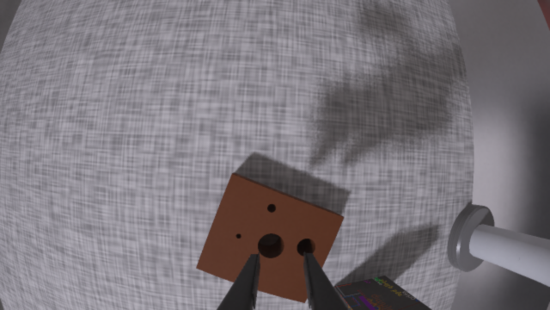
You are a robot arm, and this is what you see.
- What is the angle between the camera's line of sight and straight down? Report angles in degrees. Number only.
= 7
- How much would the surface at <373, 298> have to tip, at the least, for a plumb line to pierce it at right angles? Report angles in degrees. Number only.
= 90
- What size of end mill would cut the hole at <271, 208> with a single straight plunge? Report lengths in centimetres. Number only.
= 0.7
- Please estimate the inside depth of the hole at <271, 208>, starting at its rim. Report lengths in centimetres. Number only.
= 1.0
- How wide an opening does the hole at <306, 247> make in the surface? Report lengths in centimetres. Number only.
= 1.6
